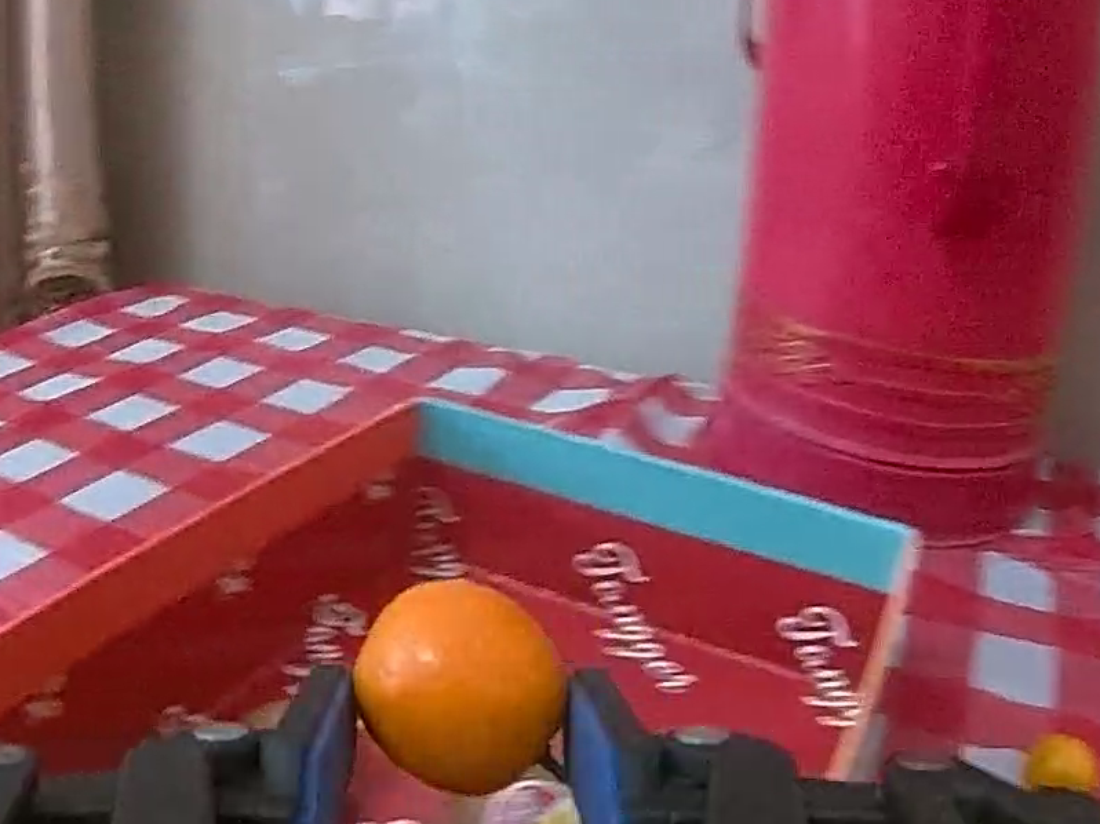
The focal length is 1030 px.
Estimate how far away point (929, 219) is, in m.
0.330
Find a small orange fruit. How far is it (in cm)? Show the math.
Location: (459, 680)
Edge pixels: (415, 775), (505, 595)
Span in pixels = √((505 − 415)² + (775 − 595)²) = 201 px
Actual span ≈ 2.7 cm
Distance = focal length × actual span / span in pixels = 1030 × 2.7 / 201 = 13.8 cm
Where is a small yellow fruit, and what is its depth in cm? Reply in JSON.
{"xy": [1056, 761], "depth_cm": 23.5}
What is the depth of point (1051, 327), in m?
0.358
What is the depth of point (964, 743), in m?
0.269
